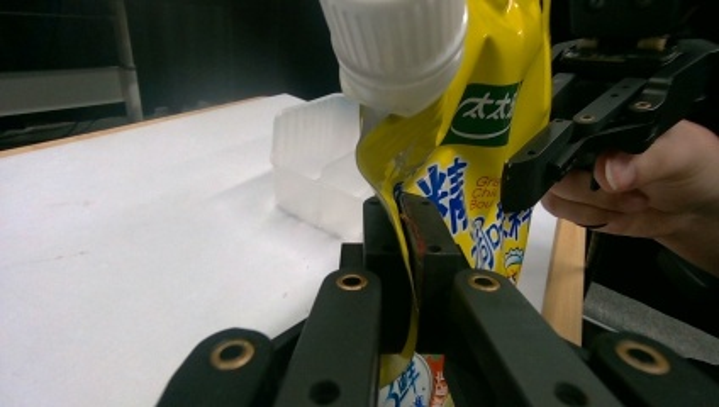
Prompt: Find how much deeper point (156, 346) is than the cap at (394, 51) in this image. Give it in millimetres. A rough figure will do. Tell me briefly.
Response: About 148 mm further away.

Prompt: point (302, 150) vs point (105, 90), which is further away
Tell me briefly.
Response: It's point (105, 90).

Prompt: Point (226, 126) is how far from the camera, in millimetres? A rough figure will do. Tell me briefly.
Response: Somewhere near 518 mm.

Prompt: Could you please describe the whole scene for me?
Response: A black gripper is holding a yellow pouch with a white cap above a white tabletop, with a translucent plastic container behind it. On the right, a hand is next to another black gripper-like device that reaches the pouch. The background is mostly dark, with a pale grey structure at the upper left.

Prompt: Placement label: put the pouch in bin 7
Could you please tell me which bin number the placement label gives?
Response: Bin 7

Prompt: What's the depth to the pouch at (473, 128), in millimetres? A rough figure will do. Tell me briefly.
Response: Approximately 130 mm.

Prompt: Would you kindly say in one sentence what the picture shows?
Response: The picture shows a yellow, white-capped pouch held by a black gripper over a white table, with a second black device and a person's hand on the right.

